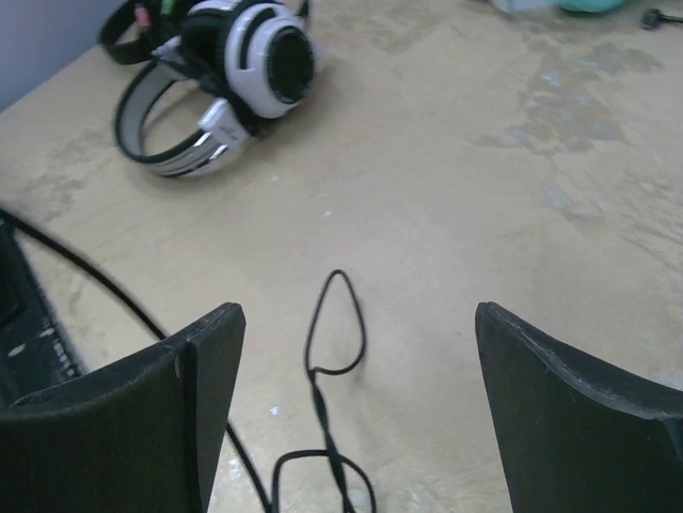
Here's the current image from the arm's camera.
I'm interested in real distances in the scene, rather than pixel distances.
Input: How far would I have to move to get from the spot at pixel (50, 214) to the spot at pixel (211, 115) in a straight line? A rough figure will do.
Output: 22 cm
Input: Say the depth of the spot at pixel (77, 164). A rough figure will do.
Output: 53 cm
Input: Tell me the distance between the camera and the spot at pixel (404, 64). A rough figure will do.
Output: 47 cm
Input: How far does the spot at pixel (404, 357) lie from the point of view of this shot? A rough figure will do.
Output: 32 cm
Input: Out of the spot at pixel (50, 214) and the spot at pixel (604, 91), which is closer in?
Output: the spot at pixel (604, 91)
Input: Distance of the spot at pixel (211, 115) from the lens? A rough figure will do.
Output: 42 cm
Input: Estimate the distance that separates the spot at pixel (604, 91) and the spot at pixel (77, 164). A rough figure will do.
Output: 54 cm
